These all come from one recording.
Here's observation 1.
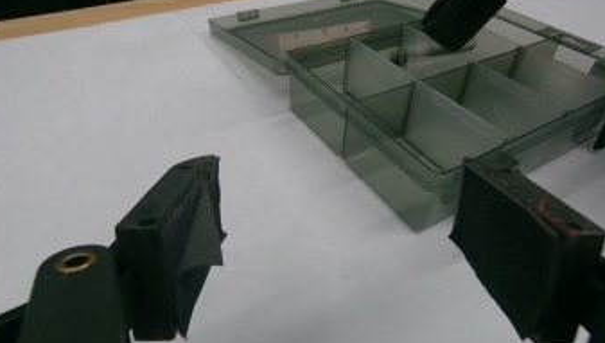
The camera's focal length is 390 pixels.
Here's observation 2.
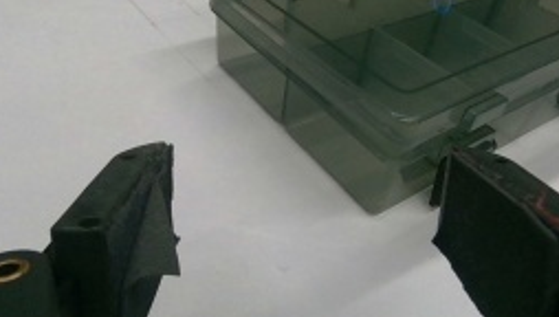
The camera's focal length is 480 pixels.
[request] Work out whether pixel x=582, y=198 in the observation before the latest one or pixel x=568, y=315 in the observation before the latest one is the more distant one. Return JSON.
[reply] {"result": "pixel x=582, y=198 in the observation before the latest one"}
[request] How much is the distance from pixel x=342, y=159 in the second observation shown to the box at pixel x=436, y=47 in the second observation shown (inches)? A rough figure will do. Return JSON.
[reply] {"result_in": 6}
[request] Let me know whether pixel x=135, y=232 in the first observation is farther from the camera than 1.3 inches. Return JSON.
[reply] {"result": true}
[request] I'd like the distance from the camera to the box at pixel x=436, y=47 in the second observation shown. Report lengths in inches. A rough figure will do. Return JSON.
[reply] {"result_in": 14}
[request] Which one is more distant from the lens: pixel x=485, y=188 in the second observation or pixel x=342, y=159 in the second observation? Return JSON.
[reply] {"result": "pixel x=342, y=159 in the second observation"}
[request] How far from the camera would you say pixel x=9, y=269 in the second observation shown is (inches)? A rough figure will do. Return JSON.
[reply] {"result_in": 3}
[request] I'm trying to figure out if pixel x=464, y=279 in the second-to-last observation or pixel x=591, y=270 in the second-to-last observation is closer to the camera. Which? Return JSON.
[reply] {"result": "pixel x=591, y=270 in the second-to-last observation"}
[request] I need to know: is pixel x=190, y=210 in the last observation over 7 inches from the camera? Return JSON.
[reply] {"result": true}
